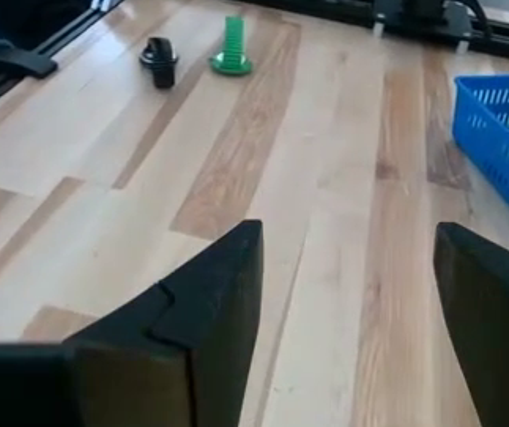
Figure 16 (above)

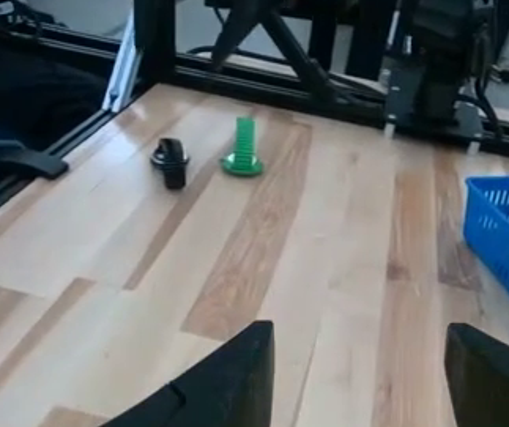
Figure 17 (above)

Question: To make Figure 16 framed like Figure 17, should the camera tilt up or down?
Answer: up

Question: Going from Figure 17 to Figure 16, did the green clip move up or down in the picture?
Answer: up

